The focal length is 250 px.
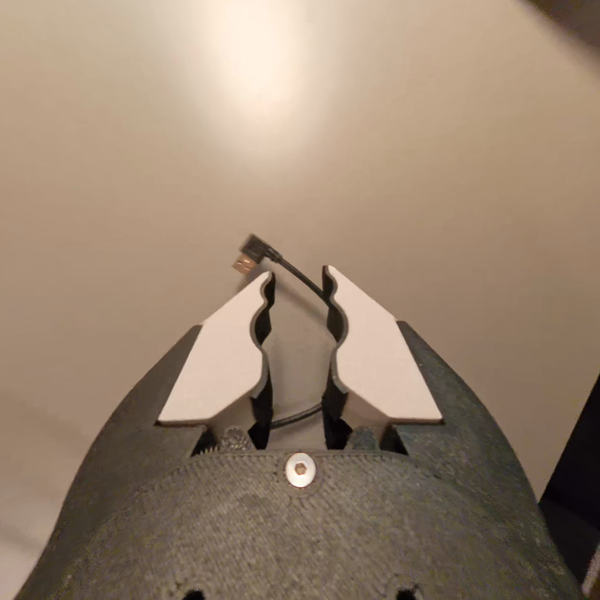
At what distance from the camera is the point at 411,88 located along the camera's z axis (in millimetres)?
202

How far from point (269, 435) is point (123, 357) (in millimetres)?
118

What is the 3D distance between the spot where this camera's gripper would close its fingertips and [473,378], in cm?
16.4

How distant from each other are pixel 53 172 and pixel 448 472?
0.272 meters

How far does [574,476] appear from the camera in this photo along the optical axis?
24.1cm

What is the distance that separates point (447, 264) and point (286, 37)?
21.7cm

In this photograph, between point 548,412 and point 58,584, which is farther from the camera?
point 548,412

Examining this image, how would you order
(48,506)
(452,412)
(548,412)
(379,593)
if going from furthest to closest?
(548,412) > (48,506) > (452,412) > (379,593)

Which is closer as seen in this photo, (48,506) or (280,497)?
(280,497)

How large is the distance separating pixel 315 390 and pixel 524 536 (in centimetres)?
14.9

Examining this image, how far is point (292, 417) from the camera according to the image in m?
0.185

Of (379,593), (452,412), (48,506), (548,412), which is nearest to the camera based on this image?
(379,593)

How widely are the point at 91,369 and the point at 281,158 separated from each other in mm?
206

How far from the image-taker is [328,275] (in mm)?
128

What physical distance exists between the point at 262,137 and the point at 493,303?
224mm

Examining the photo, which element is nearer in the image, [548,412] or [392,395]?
[392,395]

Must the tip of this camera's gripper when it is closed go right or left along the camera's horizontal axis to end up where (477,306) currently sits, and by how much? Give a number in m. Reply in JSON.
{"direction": "right", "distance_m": 0.142}

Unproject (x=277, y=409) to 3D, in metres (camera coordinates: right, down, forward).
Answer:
(-0.016, 0.081, 0.187)

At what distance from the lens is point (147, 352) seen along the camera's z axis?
7.10 inches

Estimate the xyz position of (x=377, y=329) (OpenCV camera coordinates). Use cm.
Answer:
(2.8, 1.1, 9.2)

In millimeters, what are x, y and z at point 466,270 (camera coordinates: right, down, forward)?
(133, -24, 202)

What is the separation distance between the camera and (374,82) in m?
0.199

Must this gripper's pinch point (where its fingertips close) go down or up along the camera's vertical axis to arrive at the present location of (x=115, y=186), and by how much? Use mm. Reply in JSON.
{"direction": "up", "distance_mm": 66}

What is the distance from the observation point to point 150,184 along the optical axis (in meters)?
0.184

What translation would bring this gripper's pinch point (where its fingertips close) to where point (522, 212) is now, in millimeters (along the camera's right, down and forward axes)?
(183, -56, 54)

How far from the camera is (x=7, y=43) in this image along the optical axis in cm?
17.7

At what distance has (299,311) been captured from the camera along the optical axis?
7.49 inches
